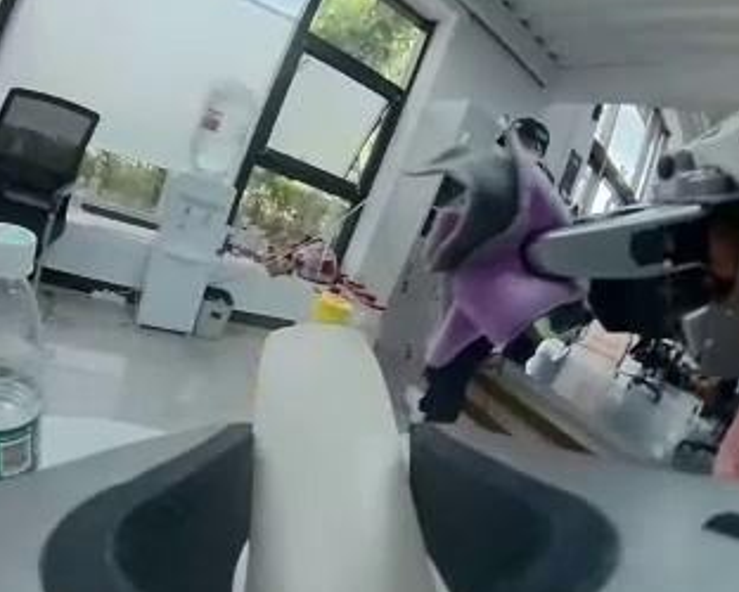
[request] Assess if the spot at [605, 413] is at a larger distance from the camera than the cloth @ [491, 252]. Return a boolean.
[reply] true
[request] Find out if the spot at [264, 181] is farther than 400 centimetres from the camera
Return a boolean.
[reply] false
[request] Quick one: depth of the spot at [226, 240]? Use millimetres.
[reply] 2129 millimetres from the camera.
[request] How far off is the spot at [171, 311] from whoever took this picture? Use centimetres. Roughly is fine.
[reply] Around 171 centimetres.
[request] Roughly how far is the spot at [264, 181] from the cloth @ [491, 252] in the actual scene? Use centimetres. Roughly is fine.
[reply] Approximately 231 centimetres.
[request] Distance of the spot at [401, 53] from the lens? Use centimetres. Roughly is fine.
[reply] Roughly 236 centimetres.
